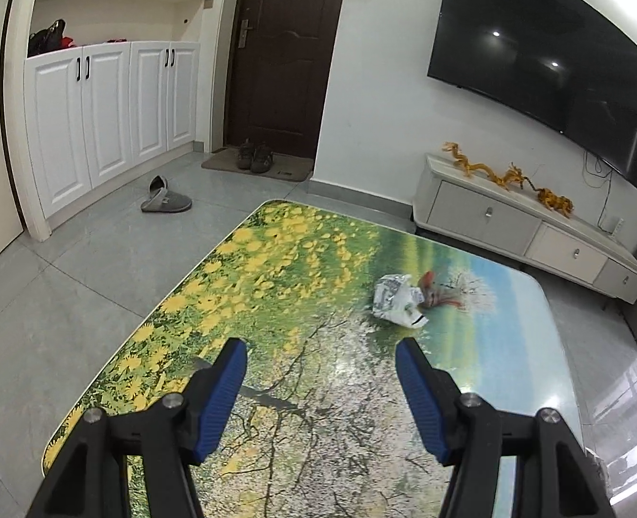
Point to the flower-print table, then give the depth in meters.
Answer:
(278, 288), 0.375 meters

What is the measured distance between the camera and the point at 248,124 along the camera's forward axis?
2201 millimetres

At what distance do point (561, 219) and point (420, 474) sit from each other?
1537mm

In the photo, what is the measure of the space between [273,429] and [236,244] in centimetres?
28.7

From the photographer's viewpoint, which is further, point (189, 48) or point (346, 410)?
point (189, 48)

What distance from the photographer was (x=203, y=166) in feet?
6.256

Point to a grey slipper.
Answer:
(166,201)

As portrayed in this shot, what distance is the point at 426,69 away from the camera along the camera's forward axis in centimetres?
116.5

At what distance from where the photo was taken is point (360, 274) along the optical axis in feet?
1.379

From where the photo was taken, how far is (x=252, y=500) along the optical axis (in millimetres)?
169

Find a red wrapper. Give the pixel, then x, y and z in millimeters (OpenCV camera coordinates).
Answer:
(438, 295), at (168, 50, 385)

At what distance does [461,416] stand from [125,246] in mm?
1377

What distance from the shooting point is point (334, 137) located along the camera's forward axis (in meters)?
1.518

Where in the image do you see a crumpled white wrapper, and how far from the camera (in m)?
(396, 299), 0.345 m

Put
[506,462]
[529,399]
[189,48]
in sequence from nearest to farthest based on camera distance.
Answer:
[506,462] → [529,399] → [189,48]

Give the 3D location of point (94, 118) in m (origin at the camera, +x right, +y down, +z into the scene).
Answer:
(-1.224, -0.772, 1.105)

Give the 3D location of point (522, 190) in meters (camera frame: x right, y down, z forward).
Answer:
(1.086, -0.372, 1.257)

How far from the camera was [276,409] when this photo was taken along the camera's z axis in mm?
242

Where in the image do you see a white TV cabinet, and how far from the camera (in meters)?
[516,225], 1.181 meters

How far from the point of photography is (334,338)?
322 mm

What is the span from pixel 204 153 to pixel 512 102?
2163 millimetres

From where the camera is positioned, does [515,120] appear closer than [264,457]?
No

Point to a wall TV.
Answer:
[545,67]
